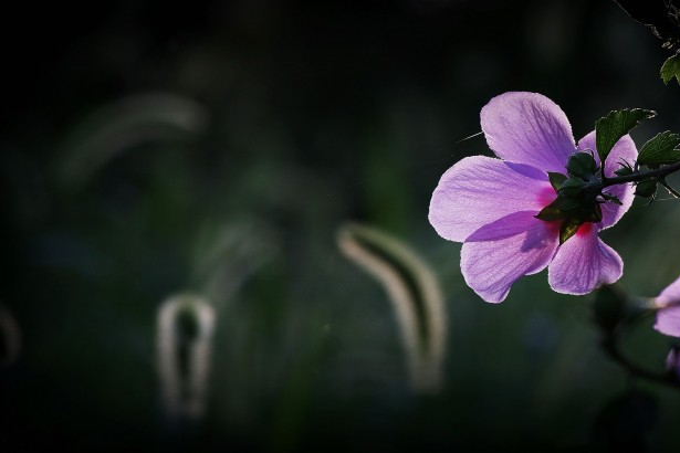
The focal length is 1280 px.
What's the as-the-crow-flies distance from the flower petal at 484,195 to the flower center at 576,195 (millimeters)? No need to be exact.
The actual distance between the flower petal at 484,195 and the flower center at 576,195 is close to 42 mm.
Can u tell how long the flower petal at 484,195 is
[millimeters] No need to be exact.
Physically, the flower petal at 484,195 is about 49 mm in length.
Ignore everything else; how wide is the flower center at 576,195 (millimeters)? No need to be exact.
A gripper closing on the flower center at 576,195 needs an opening of about 27 mm.
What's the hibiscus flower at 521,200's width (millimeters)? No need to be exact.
From the image, the width of the hibiscus flower at 521,200 is estimated at 82 mm.
